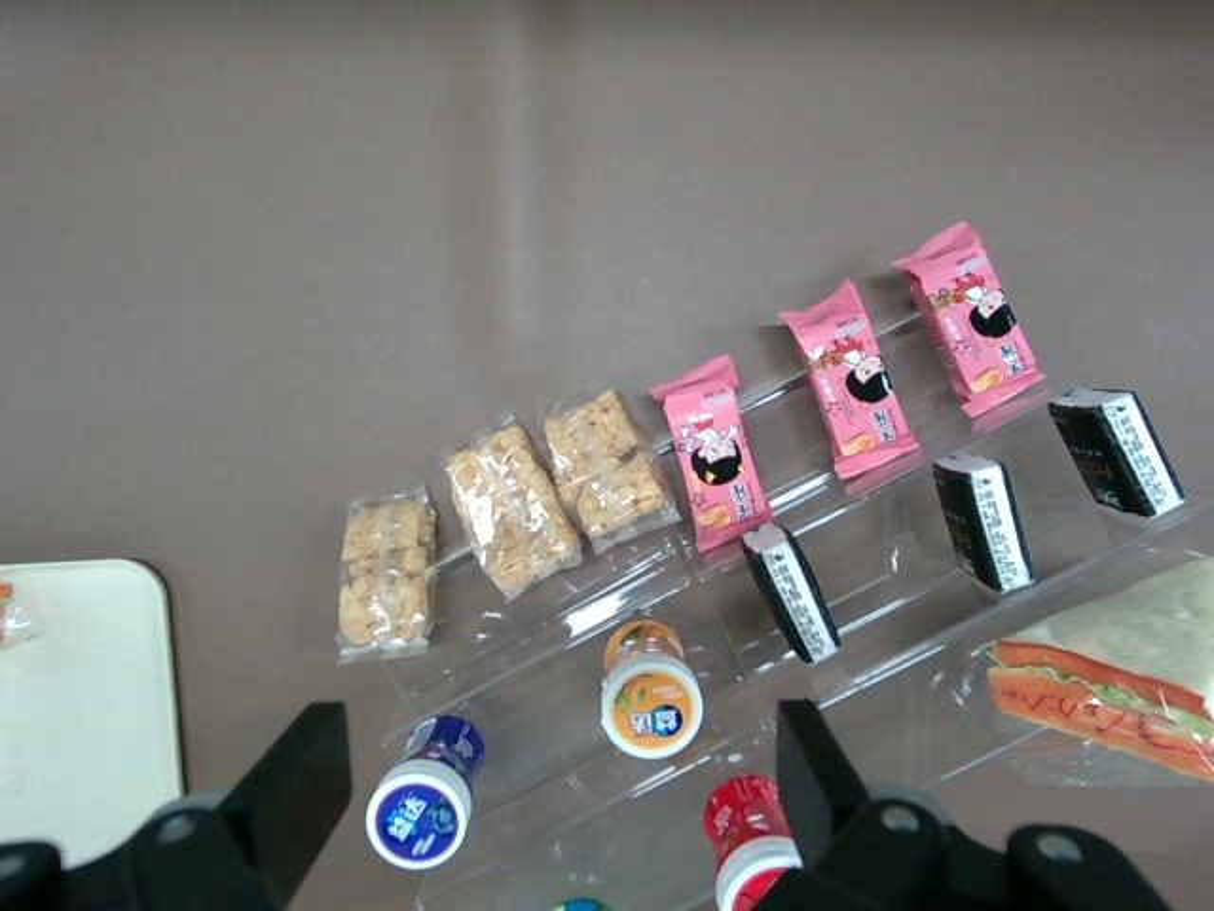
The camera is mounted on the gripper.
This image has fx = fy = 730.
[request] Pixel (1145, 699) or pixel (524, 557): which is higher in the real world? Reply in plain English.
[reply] Pixel (1145, 699) is higher.
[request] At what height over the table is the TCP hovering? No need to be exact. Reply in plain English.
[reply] I'd estimate 40 centimetres.
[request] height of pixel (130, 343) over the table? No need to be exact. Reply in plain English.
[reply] It's 0 centimetres up.
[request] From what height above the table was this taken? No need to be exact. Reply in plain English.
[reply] The camera is at 56 centimetres.
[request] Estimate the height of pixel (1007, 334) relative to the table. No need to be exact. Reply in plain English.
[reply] It's 6 centimetres up.
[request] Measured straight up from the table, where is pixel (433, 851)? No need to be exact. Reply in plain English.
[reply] Its height is 17 centimetres.
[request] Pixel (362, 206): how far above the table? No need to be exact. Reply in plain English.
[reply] Its height is 0 centimetres.
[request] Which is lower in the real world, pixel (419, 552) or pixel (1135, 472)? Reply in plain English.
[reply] Pixel (419, 552) is lower.
